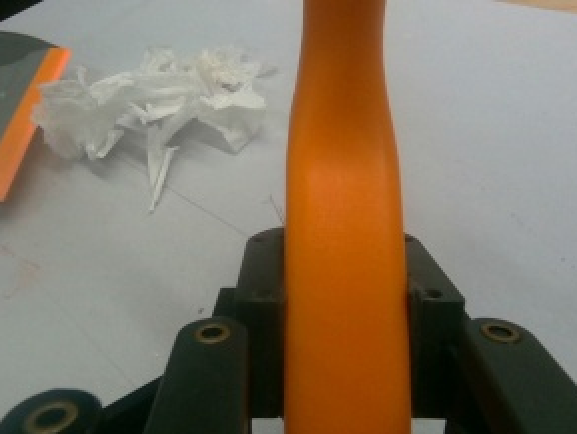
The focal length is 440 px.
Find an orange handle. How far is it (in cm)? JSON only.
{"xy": [346, 385], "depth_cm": 7.3}
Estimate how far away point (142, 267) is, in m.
0.236
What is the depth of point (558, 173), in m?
0.230
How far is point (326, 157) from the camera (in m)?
0.088
